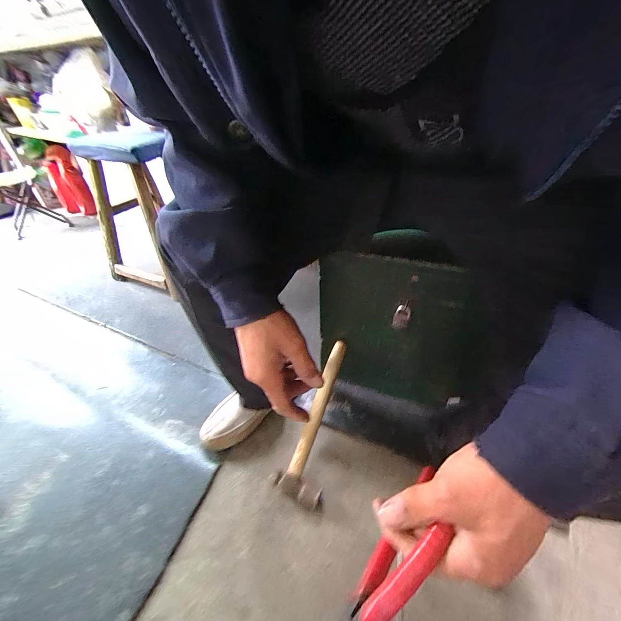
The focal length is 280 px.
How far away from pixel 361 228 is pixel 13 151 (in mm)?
1325

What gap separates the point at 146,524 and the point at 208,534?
0.11 metres

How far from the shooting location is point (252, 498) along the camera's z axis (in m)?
0.52

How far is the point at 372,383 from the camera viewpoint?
2.075 feet

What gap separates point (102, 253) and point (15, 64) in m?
0.68

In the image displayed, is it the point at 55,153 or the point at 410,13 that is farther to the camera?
the point at 55,153

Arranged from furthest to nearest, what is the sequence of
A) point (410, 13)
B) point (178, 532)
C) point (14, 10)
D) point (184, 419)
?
point (14, 10), point (184, 419), point (178, 532), point (410, 13)

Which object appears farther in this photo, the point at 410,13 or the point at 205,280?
the point at 205,280

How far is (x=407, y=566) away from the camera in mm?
188

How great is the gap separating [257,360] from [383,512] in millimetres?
171

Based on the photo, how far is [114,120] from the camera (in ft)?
3.02

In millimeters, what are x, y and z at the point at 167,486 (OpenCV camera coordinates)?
(-273, 335, 525)

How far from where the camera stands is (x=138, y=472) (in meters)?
0.54

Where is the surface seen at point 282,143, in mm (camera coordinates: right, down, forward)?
(-20, -122, 200)

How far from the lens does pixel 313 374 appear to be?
30.9cm

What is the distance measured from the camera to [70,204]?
3.633ft

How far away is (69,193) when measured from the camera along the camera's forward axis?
1.08m

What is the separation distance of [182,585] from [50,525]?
25.4 centimetres

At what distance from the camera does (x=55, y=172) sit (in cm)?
104.9

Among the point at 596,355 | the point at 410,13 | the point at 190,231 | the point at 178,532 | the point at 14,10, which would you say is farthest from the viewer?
the point at 14,10

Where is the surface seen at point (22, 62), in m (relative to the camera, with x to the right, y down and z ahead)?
(-1.038, -0.895, 0.994)

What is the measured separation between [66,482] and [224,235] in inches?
23.16

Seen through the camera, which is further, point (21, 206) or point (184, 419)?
point (21, 206)
